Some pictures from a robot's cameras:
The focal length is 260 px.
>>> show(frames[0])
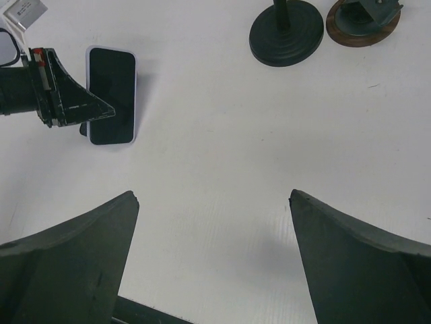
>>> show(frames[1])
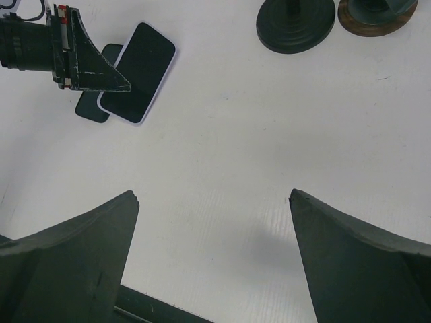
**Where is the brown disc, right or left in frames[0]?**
right

